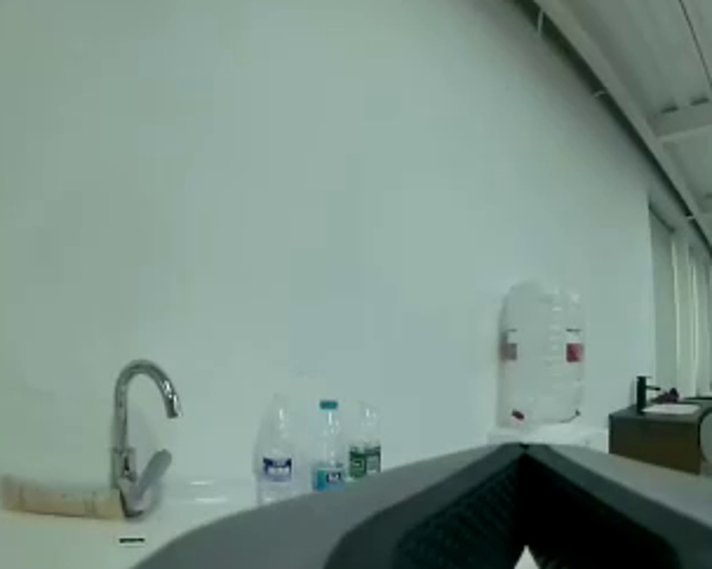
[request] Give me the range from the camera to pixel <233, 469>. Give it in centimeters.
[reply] 72.6cm
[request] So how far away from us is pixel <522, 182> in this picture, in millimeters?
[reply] 1246mm
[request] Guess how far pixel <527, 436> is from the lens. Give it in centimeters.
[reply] 92.8cm
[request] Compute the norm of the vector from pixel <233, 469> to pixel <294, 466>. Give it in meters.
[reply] 0.142m
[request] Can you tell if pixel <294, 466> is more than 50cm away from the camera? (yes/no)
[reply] yes
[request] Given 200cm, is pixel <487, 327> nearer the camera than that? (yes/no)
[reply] yes
